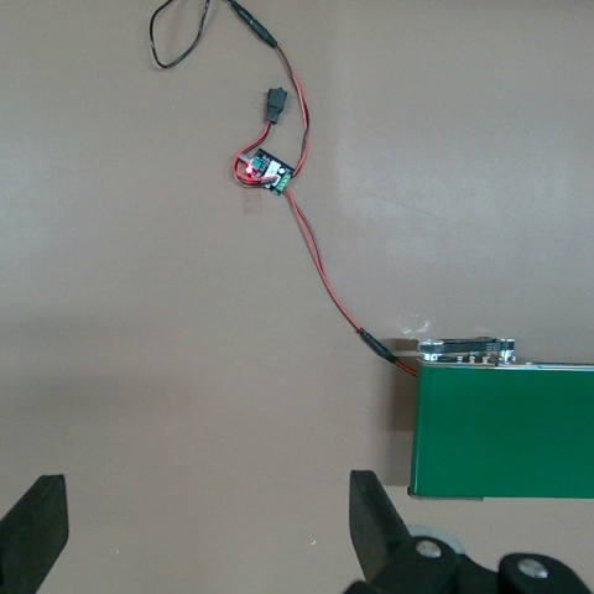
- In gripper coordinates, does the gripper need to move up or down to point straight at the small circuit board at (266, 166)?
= up
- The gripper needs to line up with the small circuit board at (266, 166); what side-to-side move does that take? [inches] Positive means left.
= -1.5
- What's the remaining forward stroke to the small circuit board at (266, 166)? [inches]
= 16.0
